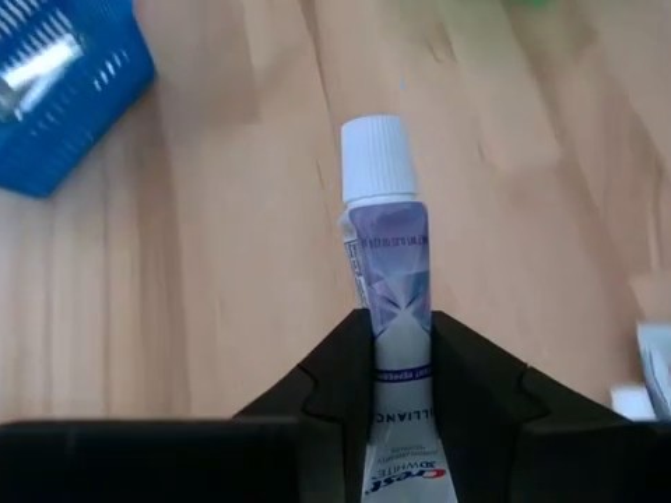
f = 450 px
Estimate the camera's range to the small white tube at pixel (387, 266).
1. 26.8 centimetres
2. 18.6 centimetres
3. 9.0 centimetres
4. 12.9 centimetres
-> 3
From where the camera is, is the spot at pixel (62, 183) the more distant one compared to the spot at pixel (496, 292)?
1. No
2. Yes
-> 2
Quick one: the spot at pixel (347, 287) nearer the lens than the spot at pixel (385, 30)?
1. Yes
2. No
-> 1
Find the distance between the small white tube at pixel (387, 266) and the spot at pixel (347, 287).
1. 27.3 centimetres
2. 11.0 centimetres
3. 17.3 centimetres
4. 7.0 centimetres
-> 3
